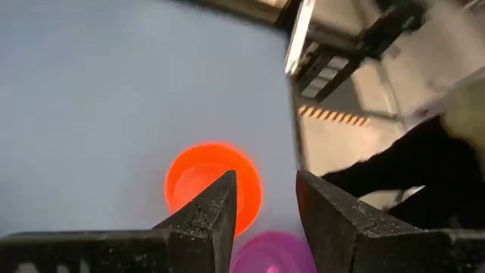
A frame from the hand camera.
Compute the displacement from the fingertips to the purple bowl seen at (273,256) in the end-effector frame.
right 25 mm, down 183 mm, forward 137 mm
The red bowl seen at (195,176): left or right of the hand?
left
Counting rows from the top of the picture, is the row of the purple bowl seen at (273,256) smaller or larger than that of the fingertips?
larger
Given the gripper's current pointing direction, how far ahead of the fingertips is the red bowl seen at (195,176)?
192 mm
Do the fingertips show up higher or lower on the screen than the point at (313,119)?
lower
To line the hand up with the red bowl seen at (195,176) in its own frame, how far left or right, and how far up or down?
left 75 mm, down 102 mm
